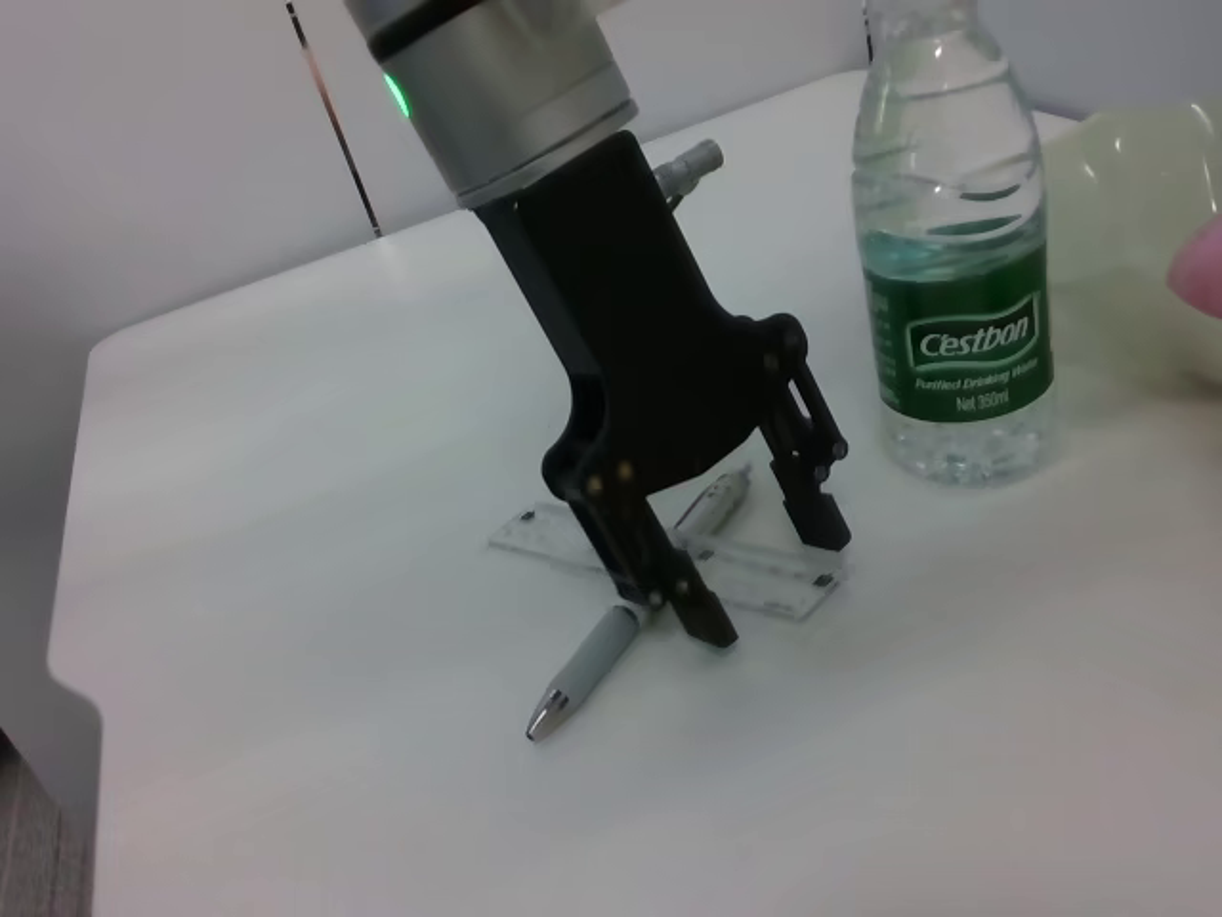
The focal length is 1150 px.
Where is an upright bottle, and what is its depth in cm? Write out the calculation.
Pixel: (953, 249)
Edges: (857, 247), (1046, 236)
Size in the image = √((1046 − 857)² + (247 − 236)²) = 189 px
Actual size ≈ 5.7 cm
Depth = focal length × actual size / size in the image = 1150 × 5.7 / 189 = 34.7 cm
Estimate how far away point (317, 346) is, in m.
0.676
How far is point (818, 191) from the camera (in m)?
0.691
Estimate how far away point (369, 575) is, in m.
0.454
